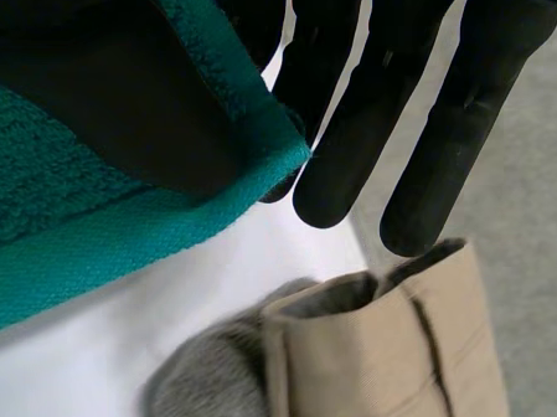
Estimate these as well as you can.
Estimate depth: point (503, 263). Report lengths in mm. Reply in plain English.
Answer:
Estimated at 531mm.
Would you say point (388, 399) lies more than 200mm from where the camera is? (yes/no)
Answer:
No.
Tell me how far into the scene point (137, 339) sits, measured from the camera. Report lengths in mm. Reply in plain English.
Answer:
Point (137, 339) sits about 210mm away.
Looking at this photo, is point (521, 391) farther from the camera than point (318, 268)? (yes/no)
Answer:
Yes.
